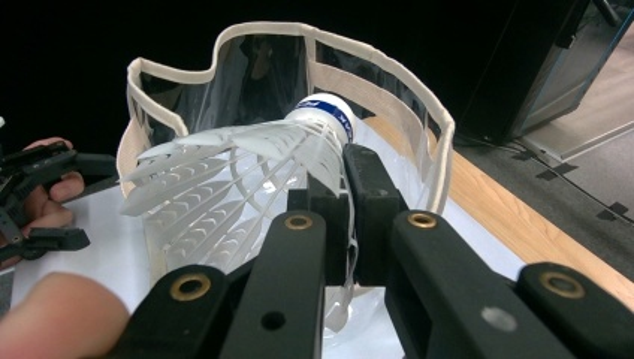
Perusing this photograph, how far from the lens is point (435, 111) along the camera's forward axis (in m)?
0.208

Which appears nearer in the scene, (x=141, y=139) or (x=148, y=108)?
(x=148, y=108)

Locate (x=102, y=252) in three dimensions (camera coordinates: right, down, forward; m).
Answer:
(-0.244, 0.083, 0.369)

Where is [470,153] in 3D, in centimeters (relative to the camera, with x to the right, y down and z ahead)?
(73.9, -12.4, 155.8)

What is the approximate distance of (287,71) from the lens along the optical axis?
340 millimetres

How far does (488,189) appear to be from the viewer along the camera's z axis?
18.40 inches

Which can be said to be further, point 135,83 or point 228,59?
point 228,59

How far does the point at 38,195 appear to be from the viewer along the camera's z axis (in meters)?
0.341

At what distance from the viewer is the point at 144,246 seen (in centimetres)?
37.4

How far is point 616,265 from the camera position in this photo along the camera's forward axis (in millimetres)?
1134

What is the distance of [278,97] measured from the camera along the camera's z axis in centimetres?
36.4

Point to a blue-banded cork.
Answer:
[322,114]

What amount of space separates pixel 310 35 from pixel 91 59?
0.429 m

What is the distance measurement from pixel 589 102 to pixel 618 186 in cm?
74.1

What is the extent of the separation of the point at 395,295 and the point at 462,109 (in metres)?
1.471

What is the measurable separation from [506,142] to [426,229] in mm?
1731

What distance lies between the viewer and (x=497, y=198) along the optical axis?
45.5 centimetres

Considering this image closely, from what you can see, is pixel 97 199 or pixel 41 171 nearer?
pixel 41 171
